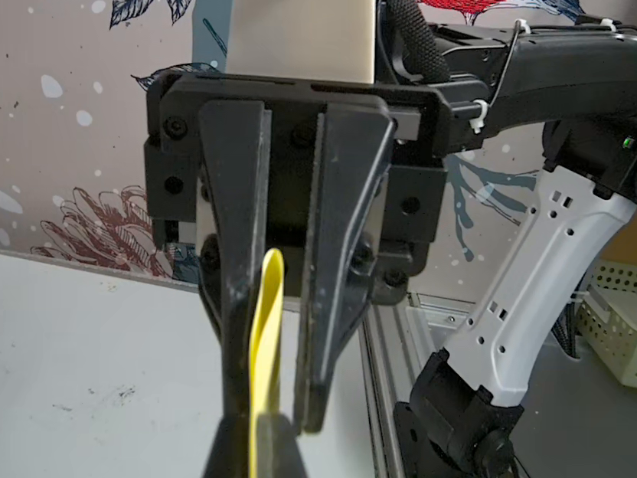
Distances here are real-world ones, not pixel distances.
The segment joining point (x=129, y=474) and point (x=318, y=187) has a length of 48.8 centimeters.
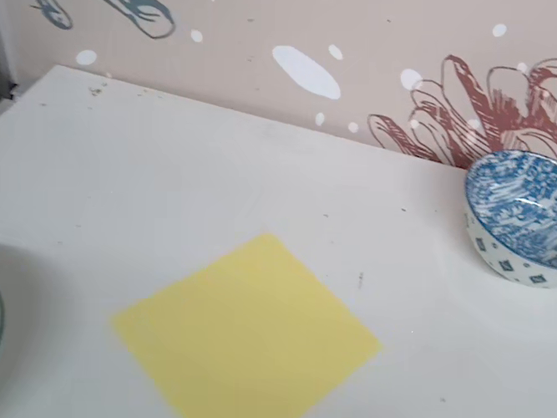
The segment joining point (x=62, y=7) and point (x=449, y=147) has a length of 34.5 centimeters.
